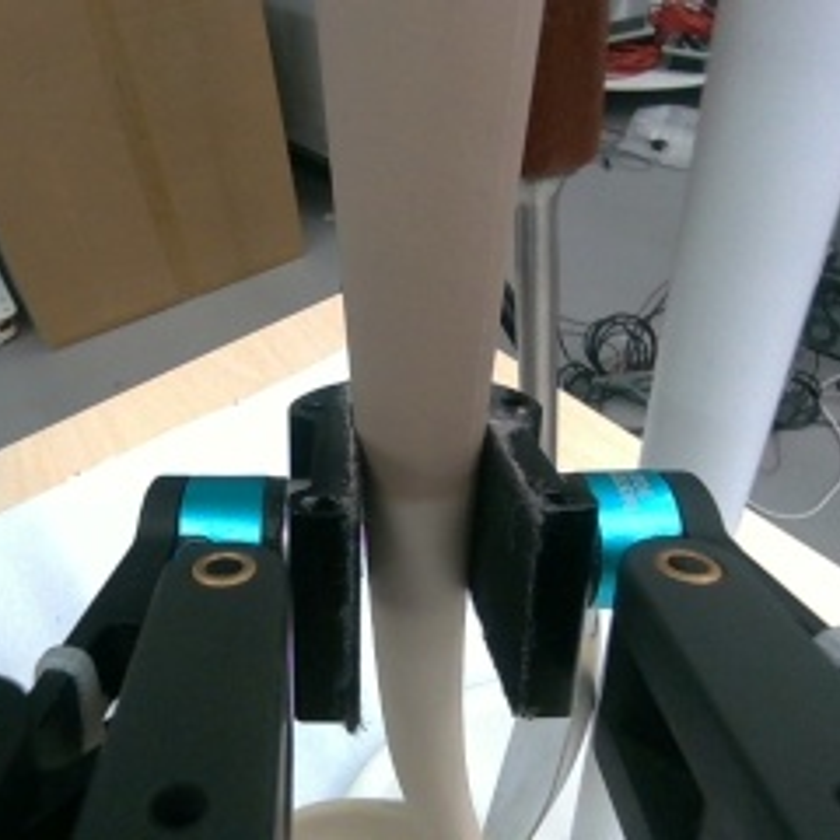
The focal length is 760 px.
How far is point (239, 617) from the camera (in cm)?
6.1
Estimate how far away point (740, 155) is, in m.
0.095
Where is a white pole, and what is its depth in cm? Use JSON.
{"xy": [799, 54], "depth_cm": 8.6}
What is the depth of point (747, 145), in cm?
9.4
